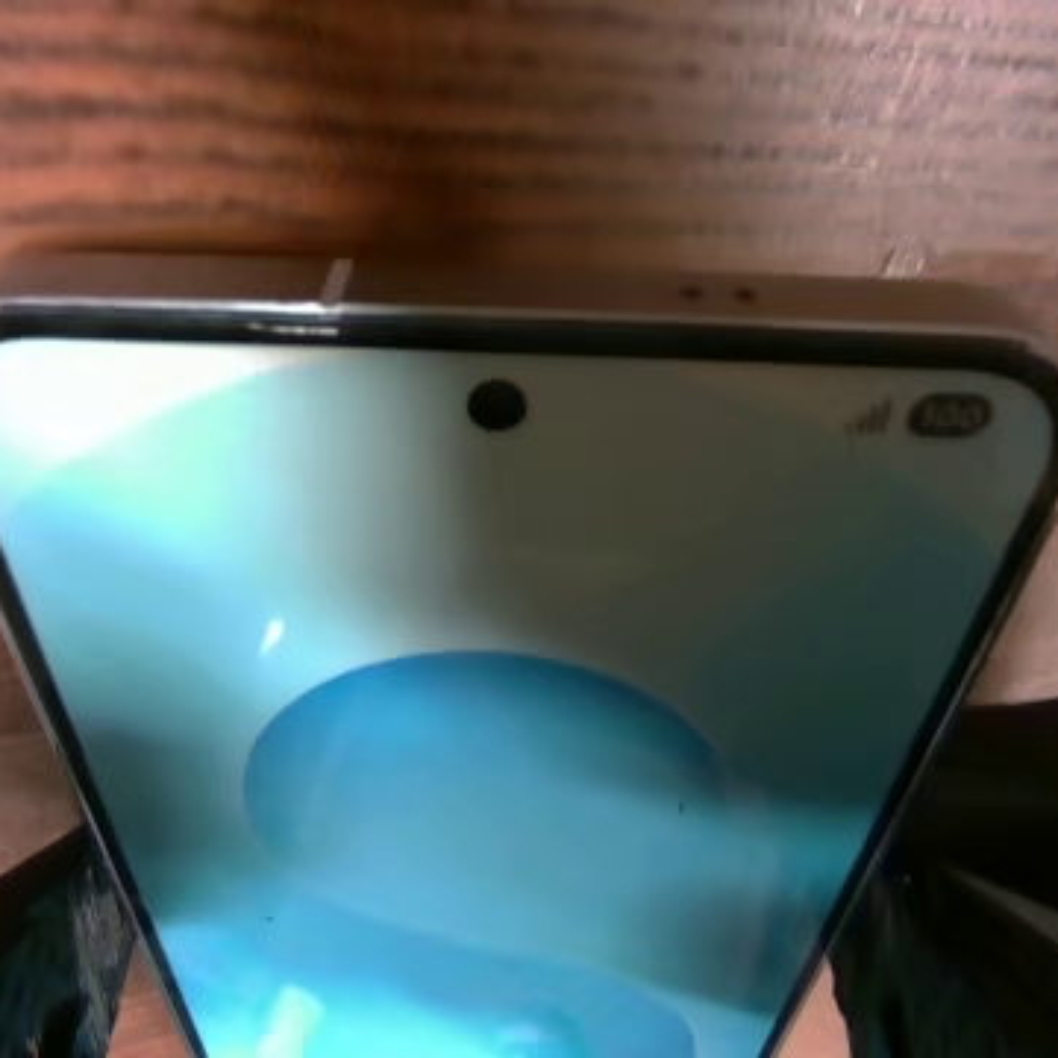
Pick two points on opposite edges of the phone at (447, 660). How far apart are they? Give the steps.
Physical span: about 6.9 cm
Edges: (20, 653), (975, 670)
Span in pixels = sqrt((975 - 20)^2 + (670 - 653)^2) = 955 px
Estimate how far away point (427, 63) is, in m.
0.062
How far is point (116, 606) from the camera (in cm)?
6.6
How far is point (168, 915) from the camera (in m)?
0.090
